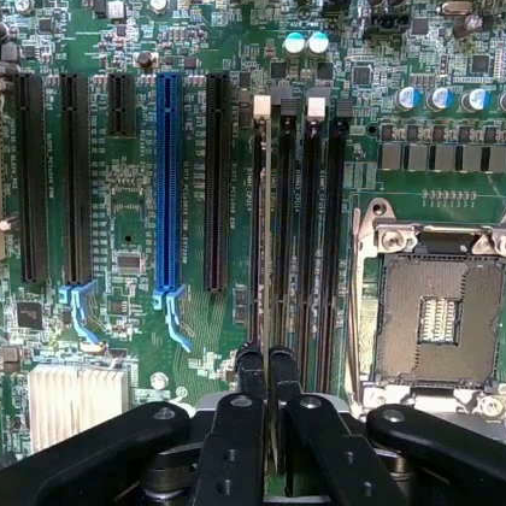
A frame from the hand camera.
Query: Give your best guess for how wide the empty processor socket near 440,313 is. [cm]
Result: Around 4.9 centimetres, I'd say.
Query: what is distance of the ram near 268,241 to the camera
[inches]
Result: Around 7.8 inches.
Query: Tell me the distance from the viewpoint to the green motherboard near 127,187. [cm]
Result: Its depth is about 20.7 centimetres.
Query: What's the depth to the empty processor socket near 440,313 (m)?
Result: The empty processor socket near 440,313 sits about 0.200 metres away.
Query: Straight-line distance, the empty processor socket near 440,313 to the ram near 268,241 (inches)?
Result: ~3.1 inches
